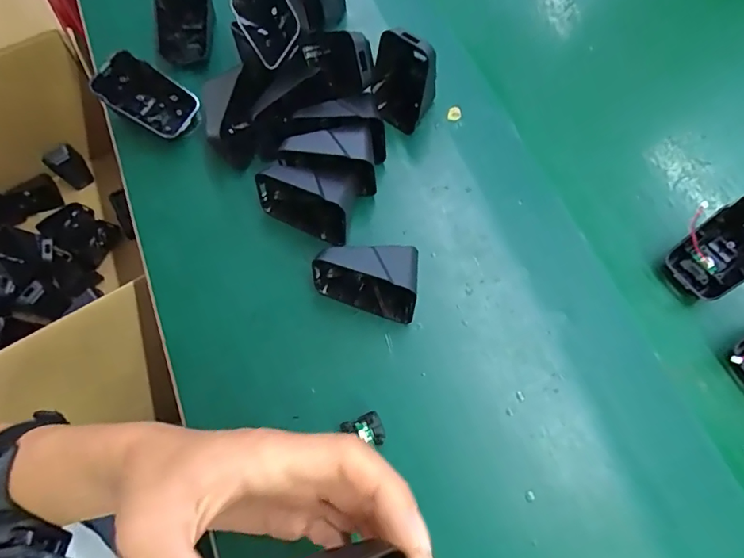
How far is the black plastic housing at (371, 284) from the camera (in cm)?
30.8
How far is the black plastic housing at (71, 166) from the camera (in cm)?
68.0
